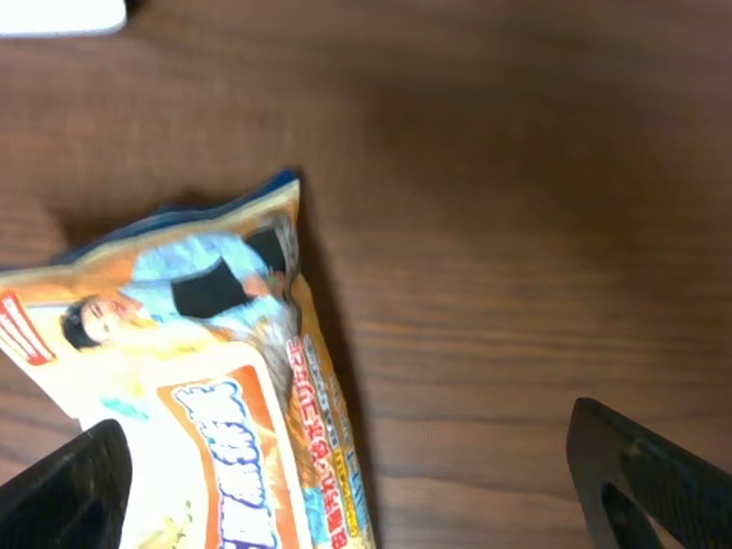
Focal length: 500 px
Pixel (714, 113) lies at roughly 23.2 centimetres from the camera.
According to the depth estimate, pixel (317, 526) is 17.6 centimetres from the camera.
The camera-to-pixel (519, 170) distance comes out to 22.6 centimetres.
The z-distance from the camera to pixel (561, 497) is 22.6 centimetres.
